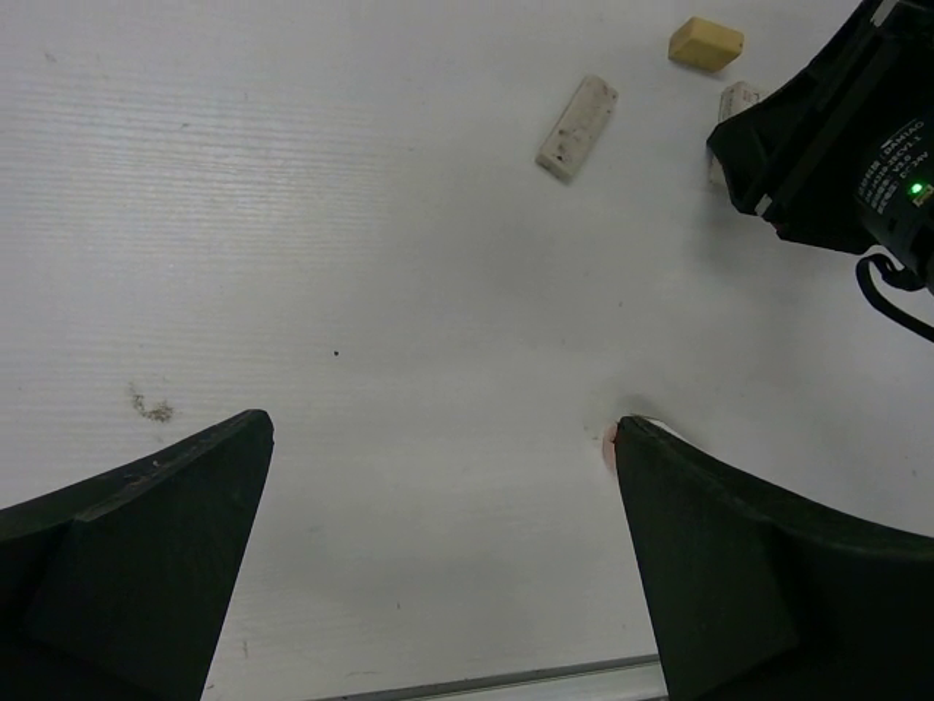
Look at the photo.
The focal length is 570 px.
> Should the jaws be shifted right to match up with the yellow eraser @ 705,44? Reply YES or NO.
YES
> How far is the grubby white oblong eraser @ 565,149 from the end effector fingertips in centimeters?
20 cm
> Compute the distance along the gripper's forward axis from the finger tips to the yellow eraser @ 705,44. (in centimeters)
24 cm
